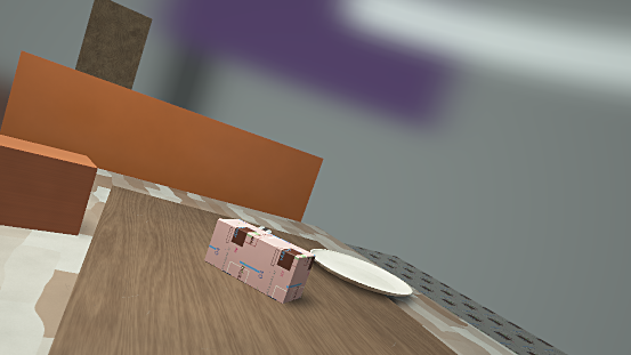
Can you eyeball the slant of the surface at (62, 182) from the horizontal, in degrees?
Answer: 90°
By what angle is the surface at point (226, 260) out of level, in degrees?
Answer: 90°
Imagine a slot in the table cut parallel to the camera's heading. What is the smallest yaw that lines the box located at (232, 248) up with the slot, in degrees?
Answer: 66°
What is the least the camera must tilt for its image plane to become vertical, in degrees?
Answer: 2°
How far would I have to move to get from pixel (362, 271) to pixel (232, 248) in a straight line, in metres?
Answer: 0.277 m
